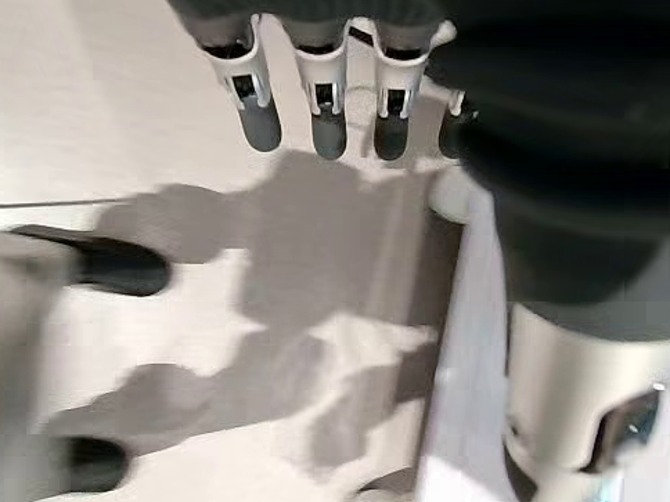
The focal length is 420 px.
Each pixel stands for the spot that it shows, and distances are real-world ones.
line length the point at (234, 472) to the point at (384, 342): 30.1 cm
estimated depth of the point at (200, 282): 63.0 cm
camera-to-point at (392, 309) distance: 70.0 cm
